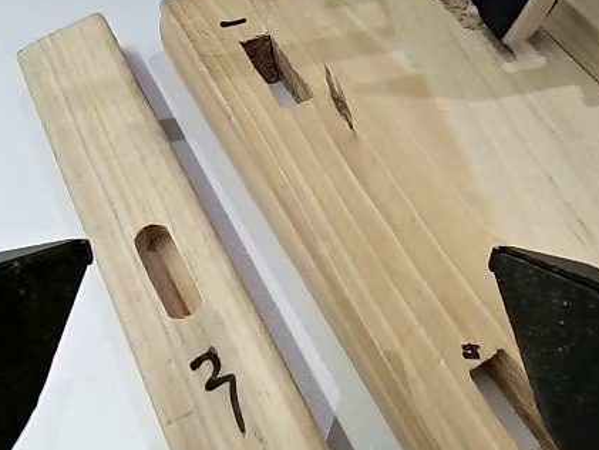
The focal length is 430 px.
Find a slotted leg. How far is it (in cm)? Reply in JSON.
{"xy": [110, 174], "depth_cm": 13.9}
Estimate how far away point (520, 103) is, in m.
0.16
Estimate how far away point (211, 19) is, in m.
0.17
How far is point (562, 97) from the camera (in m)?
0.17
